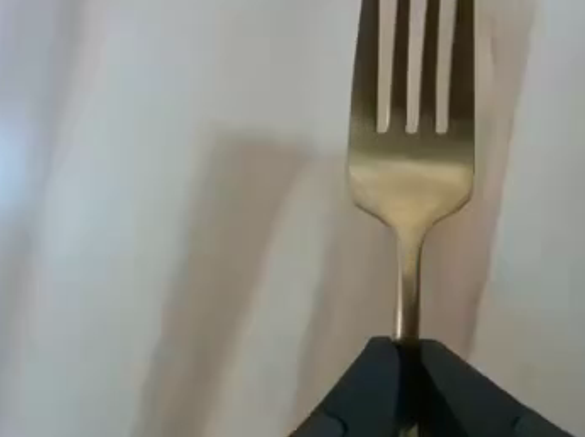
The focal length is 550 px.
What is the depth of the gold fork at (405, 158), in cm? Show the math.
Actual size ~ 2.5 cm
Opposite edges: (348, 158), (473, 158)
Apparent size = 473 - 348 = 125 px
Distance from the camera = focal length * actual size / apparent size = 550 * 2.5 / 125 = 11.0 cm
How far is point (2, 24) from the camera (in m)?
0.176
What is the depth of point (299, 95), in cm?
15.5
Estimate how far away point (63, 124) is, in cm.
16.8
